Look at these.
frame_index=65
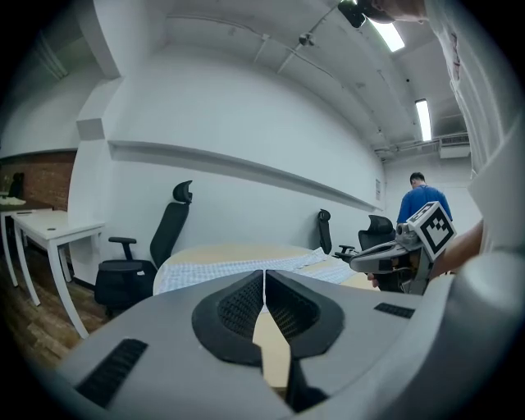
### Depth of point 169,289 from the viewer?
27 cm

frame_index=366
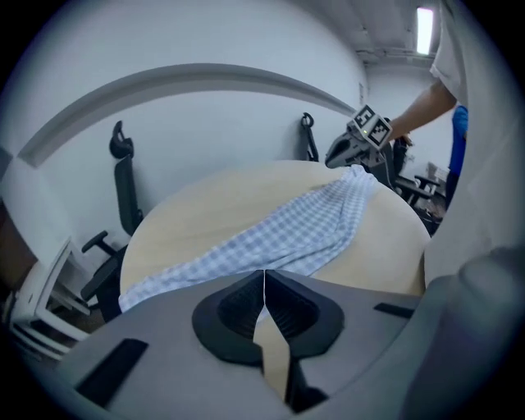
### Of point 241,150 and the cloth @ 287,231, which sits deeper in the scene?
Point 241,150

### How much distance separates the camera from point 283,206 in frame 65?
151 cm

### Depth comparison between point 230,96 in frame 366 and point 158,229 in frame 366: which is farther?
Point 230,96 in frame 366

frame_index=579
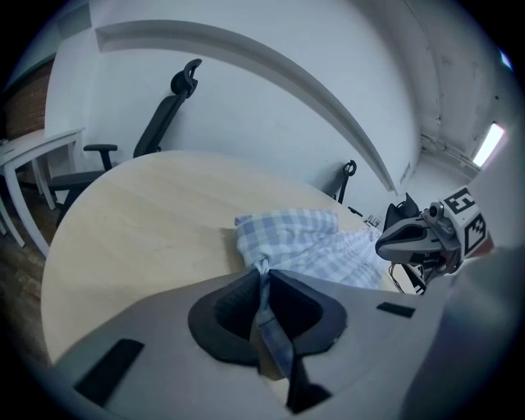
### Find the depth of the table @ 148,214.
13 cm

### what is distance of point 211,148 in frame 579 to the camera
83 cm

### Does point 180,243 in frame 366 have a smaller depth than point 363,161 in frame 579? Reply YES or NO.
YES

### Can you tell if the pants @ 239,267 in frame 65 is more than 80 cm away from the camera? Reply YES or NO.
NO

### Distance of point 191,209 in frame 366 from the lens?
38 cm

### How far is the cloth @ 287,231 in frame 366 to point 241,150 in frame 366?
101 cm

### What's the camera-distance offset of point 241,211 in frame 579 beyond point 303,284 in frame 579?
14 cm

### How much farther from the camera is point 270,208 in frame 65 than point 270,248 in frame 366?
121 cm

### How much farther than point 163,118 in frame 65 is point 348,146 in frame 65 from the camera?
122 cm

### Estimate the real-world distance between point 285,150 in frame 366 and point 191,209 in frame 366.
131 cm

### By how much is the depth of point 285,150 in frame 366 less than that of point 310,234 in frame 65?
36 cm

